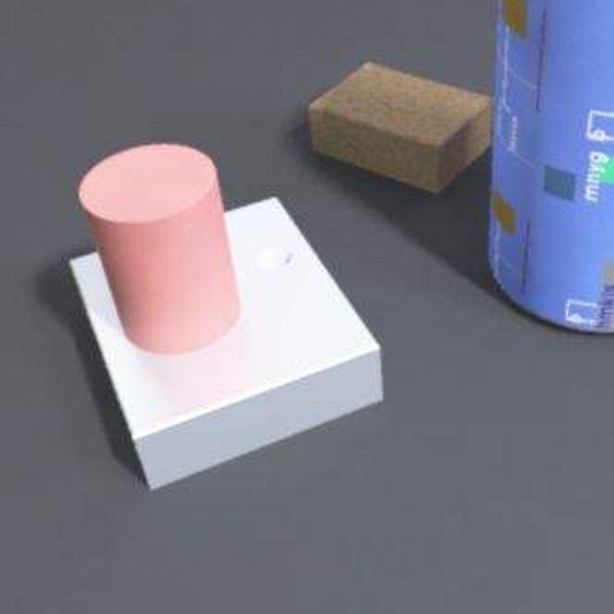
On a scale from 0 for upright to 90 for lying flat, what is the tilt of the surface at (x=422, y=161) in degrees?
0 deg.
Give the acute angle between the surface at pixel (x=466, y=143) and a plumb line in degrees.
0 deg.
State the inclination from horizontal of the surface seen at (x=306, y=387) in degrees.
90 deg.
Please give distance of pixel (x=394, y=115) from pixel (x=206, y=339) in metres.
0.122 meters.
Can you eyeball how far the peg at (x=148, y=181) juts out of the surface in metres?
0.043 meters.
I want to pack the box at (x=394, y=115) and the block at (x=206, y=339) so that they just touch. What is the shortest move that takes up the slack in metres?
0.050 meters.
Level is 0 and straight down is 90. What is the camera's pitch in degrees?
42 deg.
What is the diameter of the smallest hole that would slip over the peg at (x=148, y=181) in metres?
0.032 meters.
